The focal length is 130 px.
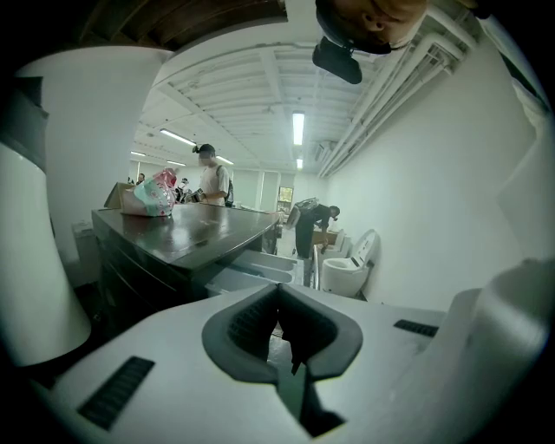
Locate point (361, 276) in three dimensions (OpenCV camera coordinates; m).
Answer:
(1.198, 0.789, 1.592)

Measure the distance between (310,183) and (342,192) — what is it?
1.674 metres

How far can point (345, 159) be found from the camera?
3330mm

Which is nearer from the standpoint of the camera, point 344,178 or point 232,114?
point 232,114

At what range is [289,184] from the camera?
16.209 ft

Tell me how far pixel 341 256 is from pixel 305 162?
3624mm

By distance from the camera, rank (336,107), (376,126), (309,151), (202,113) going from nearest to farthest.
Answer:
(376,126)
(336,107)
(202,113)
(309,151)

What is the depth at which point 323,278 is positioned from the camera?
1.868 m

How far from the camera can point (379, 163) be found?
175.2 cm

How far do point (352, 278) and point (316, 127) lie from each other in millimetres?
3096

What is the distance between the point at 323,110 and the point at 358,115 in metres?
0.785

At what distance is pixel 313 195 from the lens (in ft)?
16.260

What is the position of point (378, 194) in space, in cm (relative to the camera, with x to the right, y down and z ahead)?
(161.8, -41.0, 176.2)

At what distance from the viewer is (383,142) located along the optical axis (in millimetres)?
1584

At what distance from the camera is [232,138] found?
139.24 inches

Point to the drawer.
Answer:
(255, 269)

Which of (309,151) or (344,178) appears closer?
(344,178)

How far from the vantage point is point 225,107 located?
2.071 metres
